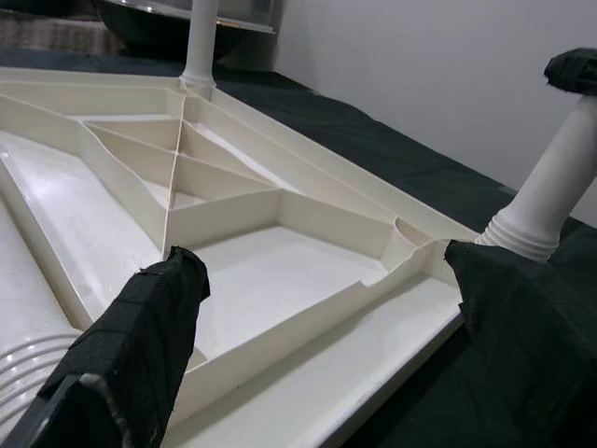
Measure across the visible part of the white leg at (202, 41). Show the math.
True span: about 3.5 cm
Edge pixels: (188, 41), (213, 42)
Span in the image = sqrt((213 - 188)^2 + (42 - 41)^2) = 25 px
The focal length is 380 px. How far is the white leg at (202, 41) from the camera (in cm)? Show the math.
Depth = focal length * true span / span in the image = 380 * 3.5 / 25 = 53.2 cm
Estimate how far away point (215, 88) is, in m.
0.53
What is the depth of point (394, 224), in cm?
28.4
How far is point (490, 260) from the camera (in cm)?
8.5
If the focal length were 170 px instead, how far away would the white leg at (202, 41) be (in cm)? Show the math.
Depth = focal length * true span / span in the image = 170 * 3.5 / 25 = 23.8 cm
